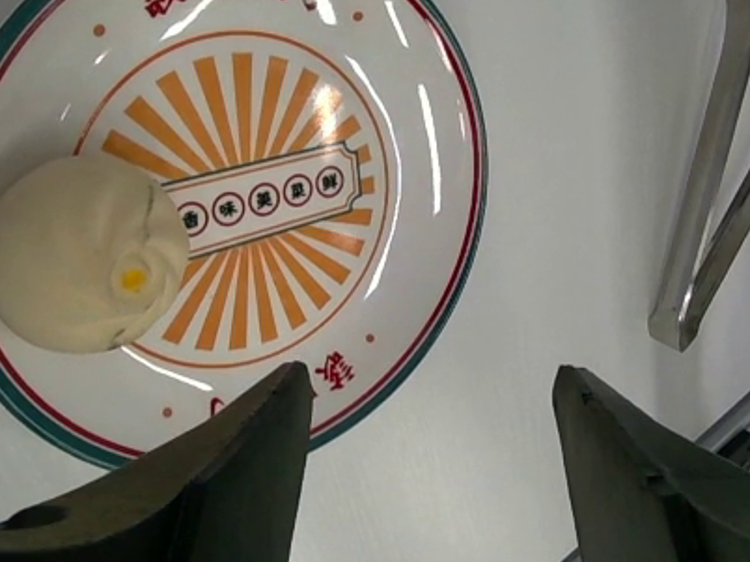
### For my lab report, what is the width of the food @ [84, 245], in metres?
0.057

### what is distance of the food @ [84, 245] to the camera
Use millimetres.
198

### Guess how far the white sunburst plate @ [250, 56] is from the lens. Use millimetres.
248

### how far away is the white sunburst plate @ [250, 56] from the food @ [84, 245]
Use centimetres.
9.0

